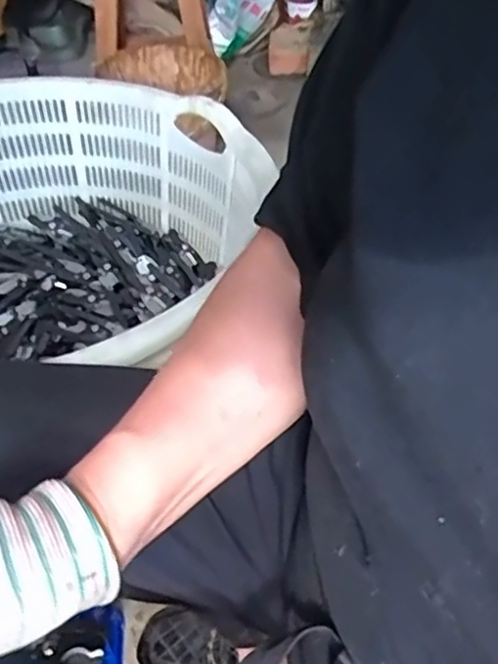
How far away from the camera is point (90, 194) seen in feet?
3.546

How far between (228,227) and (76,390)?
1.707 feet

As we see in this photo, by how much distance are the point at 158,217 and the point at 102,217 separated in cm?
9.1

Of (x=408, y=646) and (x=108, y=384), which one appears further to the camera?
(x=108, y=384)

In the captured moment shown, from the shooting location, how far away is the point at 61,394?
47.1 cm

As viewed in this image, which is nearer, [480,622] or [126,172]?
[480,622]

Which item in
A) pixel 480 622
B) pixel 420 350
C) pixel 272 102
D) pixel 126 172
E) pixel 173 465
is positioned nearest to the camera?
pixel 480 622

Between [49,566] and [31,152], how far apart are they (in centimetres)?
93.9

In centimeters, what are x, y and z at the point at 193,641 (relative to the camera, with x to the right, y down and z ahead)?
(-5.6, 31.6, 66.8)

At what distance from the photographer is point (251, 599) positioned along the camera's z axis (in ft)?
1.399

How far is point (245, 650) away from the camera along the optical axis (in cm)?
59.8

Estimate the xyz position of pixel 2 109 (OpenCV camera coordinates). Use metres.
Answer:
(-0.368, -0.334, 1.006)

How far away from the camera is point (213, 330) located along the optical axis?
33.1cm

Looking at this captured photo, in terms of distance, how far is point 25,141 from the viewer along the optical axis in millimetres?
1049

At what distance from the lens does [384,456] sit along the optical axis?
0.637 feet

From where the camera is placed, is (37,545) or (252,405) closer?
(37,545)

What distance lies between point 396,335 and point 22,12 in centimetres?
178.4

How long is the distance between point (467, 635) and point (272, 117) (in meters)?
1.616

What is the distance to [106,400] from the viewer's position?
0.476m

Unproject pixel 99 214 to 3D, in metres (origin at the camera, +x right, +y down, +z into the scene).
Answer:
(-0.241, -0.189, 1.073)

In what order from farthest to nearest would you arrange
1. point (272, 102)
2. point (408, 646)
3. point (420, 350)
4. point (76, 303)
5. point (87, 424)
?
1. point (272, 102)
2. point (76, 303)
3. point (87, 424)
4. point (408, 646)
5. point (420, 350)

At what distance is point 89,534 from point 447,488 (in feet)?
0.468

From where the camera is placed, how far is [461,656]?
17.4 centimetres
